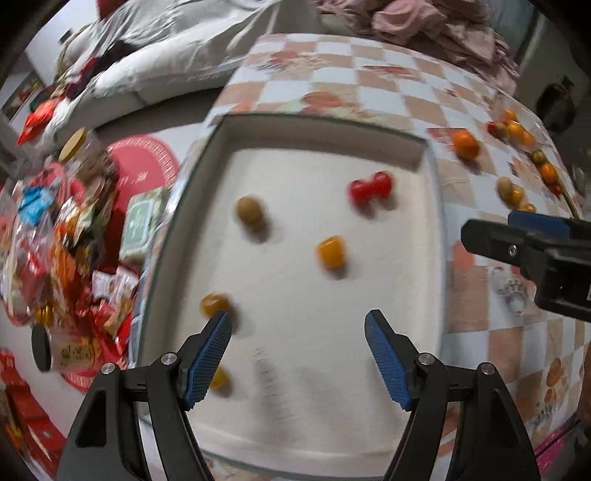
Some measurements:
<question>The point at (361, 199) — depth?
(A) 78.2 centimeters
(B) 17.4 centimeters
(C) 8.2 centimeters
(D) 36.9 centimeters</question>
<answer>B</answer>
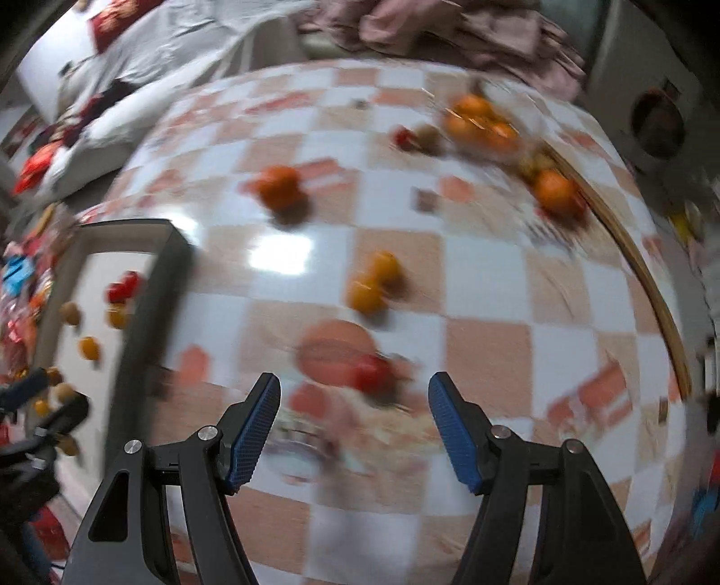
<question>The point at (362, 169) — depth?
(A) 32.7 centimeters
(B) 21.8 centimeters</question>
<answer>B</answer>
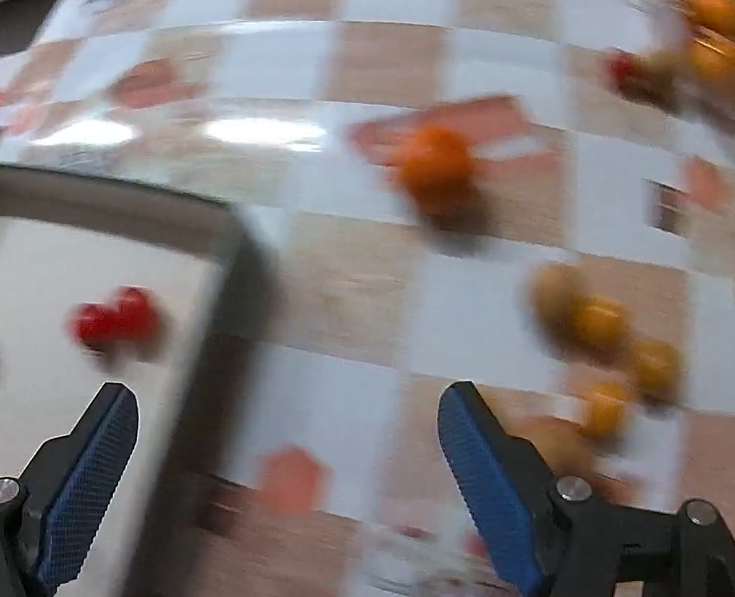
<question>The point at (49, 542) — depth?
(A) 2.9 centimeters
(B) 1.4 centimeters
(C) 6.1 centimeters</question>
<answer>C</answer>
